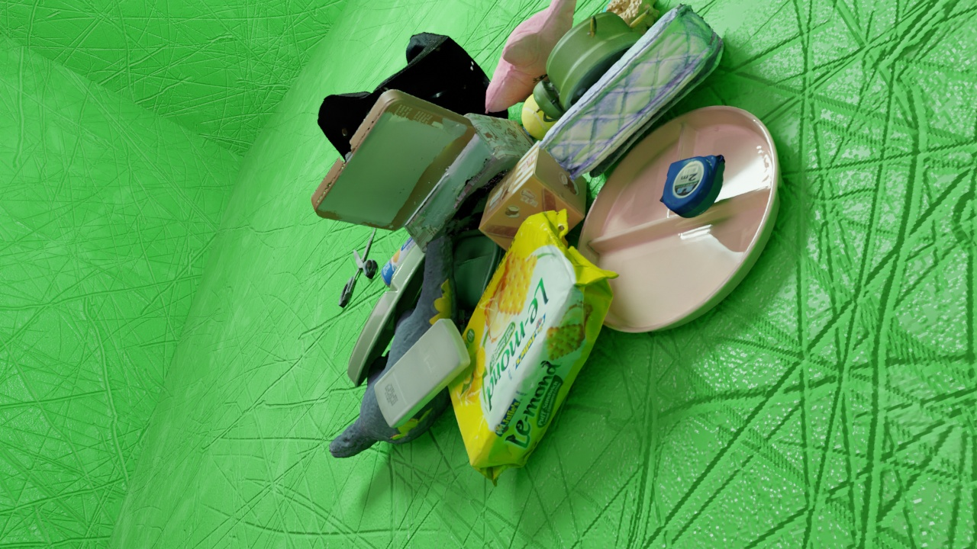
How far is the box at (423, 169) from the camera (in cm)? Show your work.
Edge pixels: (313, 207), (532, 142)
Real size parallel to the image plane ≈ 27.7 cm
Size in pixels = √((532 − 313)² + (207 − 142)²) = 228 px
Focal length ≈ 700 px
Distance from the camera = focal length × real size ÷ size in pixels = 700 × 27.7 ÷ 228 = 85.0 cm
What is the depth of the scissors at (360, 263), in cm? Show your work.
Edge pixels: (376, 228), (341, 307)
Real size parallel to the image plane ≈ 16.5 cm
Size in pixels = √((376 − 341)² + (307 − 228)²) = 86 px
Distance from the camera = focal length × real size ÷ size in pixels = 700 × 16.5 ÷ 86 = 134.3 cm
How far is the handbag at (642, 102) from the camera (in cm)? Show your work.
Edge pixels: (562, 167), (706, 23)
Real size parallel to the image plane ≈ 21.2 cm
Size in pixels = √((706 − 562)² + (167 − 23)²) = 204 px
Distance from the camera = focal length × real size ÷ size in pixels = 700 × 21.2 ÷ 204 = 72.7 cm
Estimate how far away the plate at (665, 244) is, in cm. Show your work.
Edge pixels: (678, 116), (678, 326)
Real size parallel to the image plane ≈ 19.5 cm
Size in pixels = 326 − 116 = 210 px
Distance from the camera = focal length × real size ÷ size in pixels = 700 × 19.5 ÷ 210 = 65.0 cm
